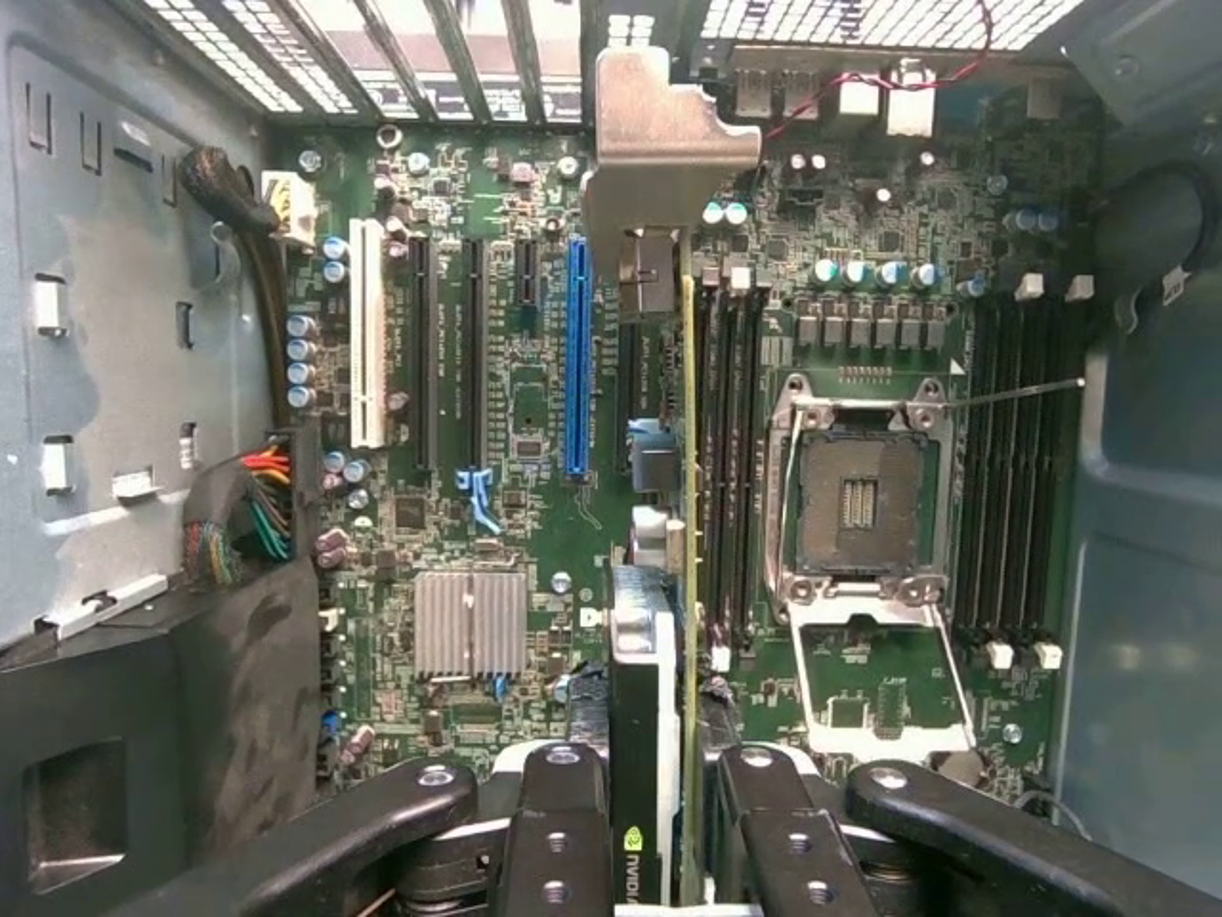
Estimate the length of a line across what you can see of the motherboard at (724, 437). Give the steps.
Actual size ≈ 30.7 cm
Edges: (323, 429), (1074, 444)
Apparent size = √((1074 − 323)² + (444 − 429)²) = 751 px
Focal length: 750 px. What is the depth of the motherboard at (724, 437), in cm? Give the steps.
Distance = focal length × actual size ÷ apparent size = 750 × 30.7 ÷ 751 = 30.7 cm
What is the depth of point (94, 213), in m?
0.19
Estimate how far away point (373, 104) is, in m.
0.27
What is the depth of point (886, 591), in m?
0.31
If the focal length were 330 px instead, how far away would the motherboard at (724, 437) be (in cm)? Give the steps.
Distance = focal length × actual size ÷ apparent size = 330 × 30.7 ÷ 751 = 13.5 cm
